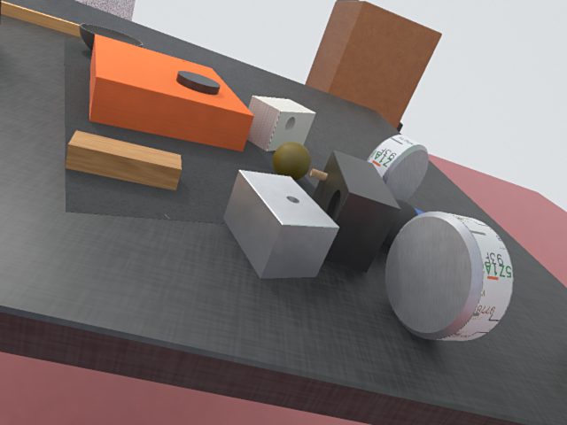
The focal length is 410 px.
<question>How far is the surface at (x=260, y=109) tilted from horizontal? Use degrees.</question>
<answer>90 degrees</answer>
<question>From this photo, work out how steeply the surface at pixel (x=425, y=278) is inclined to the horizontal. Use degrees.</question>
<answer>90 degrees</answer>
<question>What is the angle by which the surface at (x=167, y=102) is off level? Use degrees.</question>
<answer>90 degrees</answer>
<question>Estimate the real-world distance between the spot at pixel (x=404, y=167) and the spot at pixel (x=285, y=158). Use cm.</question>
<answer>13.3 cm</answer>
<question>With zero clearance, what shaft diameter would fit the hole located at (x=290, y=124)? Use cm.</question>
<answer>2.0 cm</answer>
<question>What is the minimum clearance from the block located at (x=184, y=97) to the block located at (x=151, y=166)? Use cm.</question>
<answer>8.4 cm</answer>
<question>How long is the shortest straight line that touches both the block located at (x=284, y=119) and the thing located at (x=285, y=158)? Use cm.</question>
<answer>5.6 cm</answer>
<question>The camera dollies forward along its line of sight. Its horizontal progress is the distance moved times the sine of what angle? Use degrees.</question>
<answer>66 degrees</answer>
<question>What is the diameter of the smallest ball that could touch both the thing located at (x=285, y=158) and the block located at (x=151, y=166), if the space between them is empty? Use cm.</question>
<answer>11.4 cm</answer>
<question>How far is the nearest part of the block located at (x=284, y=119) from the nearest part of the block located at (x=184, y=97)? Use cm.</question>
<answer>1.5 cm</answer>
